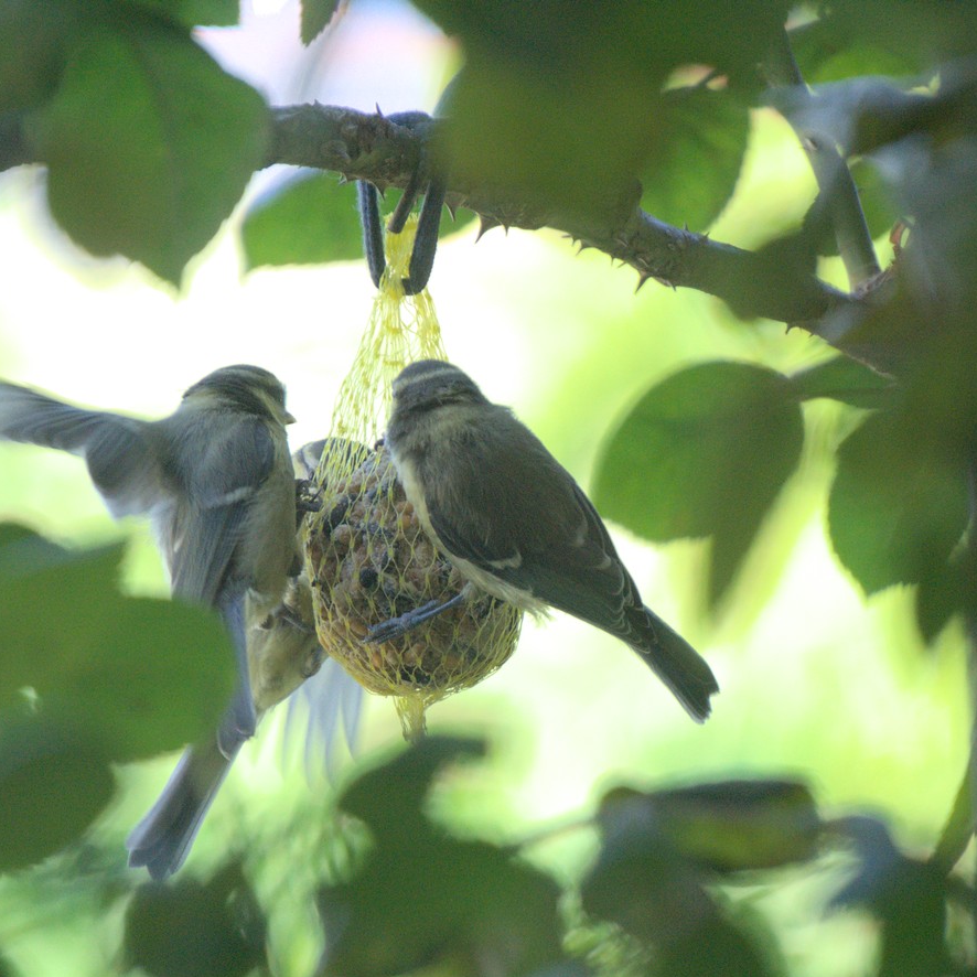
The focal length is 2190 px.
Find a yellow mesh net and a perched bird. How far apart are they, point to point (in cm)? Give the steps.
Yellow mesh net: pixel (388, 529), depth ≈ 61.6 cm
Perched bird: pixel (189, 514), depth ≈ 63.8 cm
Difference in the image plane ≈ 5.9 cm
Depth difference = 63.8 − 61.6 = 2.2 cm
Total distance = √(difference in the image plane² + depth difference²) = √(5.9² + 2.2²) = 6.3 cm
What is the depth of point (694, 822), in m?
0.269
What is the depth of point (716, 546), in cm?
25.5
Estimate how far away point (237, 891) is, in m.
0.274
